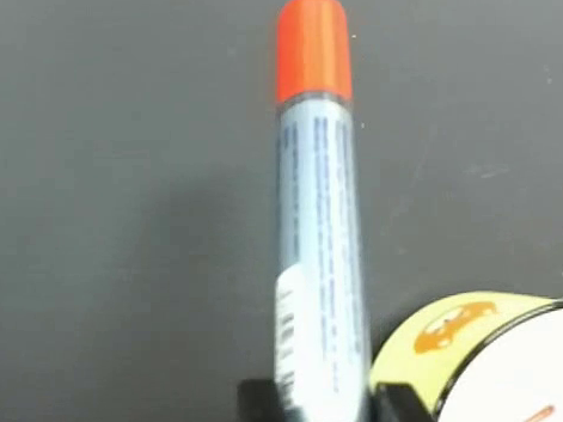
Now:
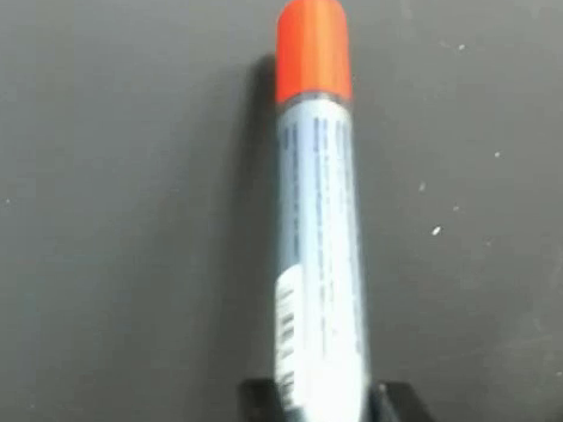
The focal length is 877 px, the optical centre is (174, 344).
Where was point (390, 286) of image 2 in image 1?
[258, 208]
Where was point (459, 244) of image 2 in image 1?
hidden
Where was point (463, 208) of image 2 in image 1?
hidden
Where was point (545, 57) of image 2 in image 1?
[419, 58]
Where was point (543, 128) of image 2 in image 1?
[404, 112]
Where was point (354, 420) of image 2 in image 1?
moved
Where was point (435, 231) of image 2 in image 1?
hidden
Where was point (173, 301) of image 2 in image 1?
[93, 184]
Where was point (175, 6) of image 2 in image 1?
out of view
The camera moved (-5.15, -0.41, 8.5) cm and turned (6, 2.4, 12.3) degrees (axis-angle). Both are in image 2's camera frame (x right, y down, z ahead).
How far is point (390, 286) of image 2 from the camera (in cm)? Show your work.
Match in image 1: (258, 208)
Lens distortion: small
Corrected for the turn = (258, 208) rotated by (-6, -2.4, -12.3) degrees = (200, 290)
Disparity in x = 200 - 390 = -190 px
Pixels from centre = 200 - 174 = 26 px
Depth = (focal length × move right - pixels from centre × move ahead) / disparity = (877 × (-5.15) - 26 × 8.5) / (-190) = (-4516.55 - 221) / (-190) = -4737.55 / (-190) = 24.9 cm
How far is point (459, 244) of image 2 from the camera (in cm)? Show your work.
Match in image 1: hidden, so can't triangulate
Depth ≈ 25.2 cm
